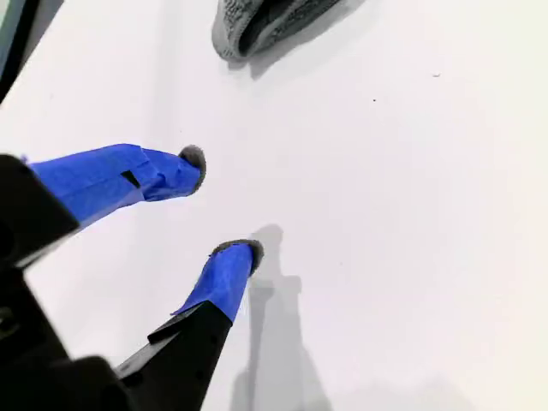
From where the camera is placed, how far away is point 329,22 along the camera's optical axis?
0.16 meters

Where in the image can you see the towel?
(265, 22)

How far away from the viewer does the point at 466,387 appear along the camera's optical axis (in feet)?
0.33

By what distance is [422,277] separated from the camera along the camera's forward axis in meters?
0.12

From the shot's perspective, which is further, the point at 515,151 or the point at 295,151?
the point at 295,151

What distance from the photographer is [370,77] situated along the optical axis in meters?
0.14

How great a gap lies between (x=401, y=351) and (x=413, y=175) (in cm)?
5.4

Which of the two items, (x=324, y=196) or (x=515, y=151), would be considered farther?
(x=324, y=196)

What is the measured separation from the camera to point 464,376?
10.2 cm

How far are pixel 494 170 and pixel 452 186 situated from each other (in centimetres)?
1.2

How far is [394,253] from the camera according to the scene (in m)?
0.12

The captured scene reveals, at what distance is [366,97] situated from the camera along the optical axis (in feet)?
0.47

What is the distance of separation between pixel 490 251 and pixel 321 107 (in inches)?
3.26

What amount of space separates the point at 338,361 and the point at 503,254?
0.06 meters

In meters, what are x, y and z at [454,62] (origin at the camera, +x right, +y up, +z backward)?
(0.056, 0.046, -0.124)

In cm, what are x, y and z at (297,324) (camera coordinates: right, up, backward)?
(0.7, -4.3, -14.1)

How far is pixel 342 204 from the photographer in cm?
13.9
